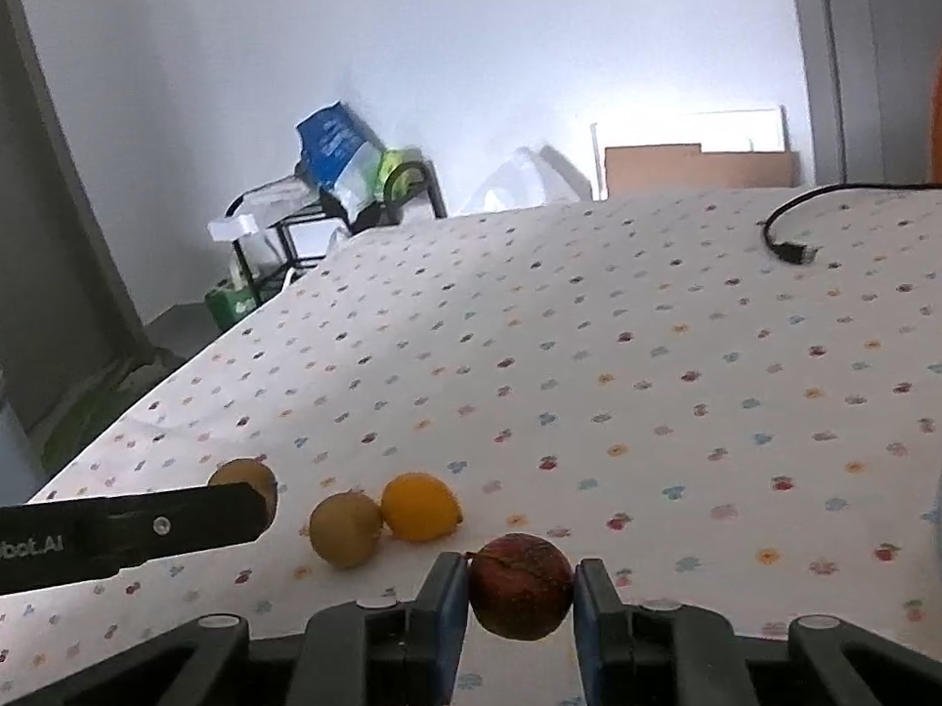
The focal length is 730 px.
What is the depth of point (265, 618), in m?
0.235
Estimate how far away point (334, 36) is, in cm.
175.5
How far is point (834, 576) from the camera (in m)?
0.194
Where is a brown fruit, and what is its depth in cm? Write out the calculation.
Location: (518, 579)
Endpoints: (520, 534), (520, 640)
Size in the image = 640 − 534 = 106 px
Actual size ≈ 1.9 cm
Depth = focal length × actual size / size in the image = 730 × 1.9 / 106 = 13.1 cm
